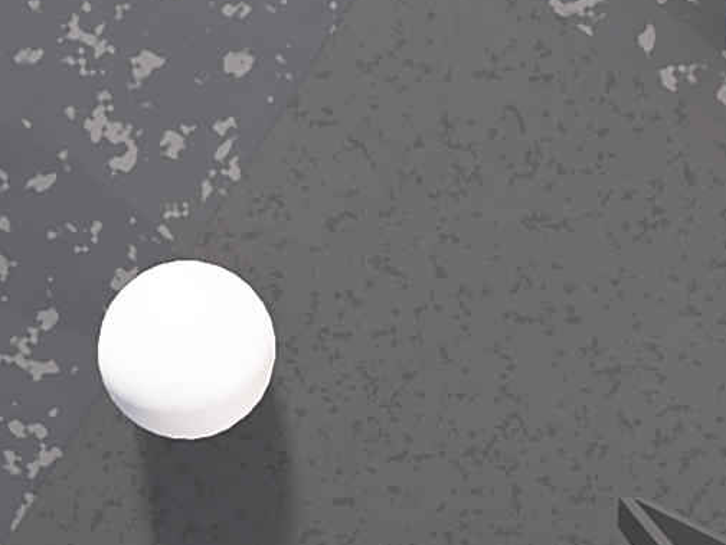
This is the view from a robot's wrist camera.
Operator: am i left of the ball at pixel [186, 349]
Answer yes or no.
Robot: no
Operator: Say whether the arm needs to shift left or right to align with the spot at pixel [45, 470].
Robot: left
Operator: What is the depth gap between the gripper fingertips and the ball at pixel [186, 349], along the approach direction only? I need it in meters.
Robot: 0.060 m
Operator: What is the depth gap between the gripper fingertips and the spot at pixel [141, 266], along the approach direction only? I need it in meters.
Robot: 0.100 m
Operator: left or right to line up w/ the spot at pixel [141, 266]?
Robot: left
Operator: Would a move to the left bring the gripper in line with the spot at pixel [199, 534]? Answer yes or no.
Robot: yes
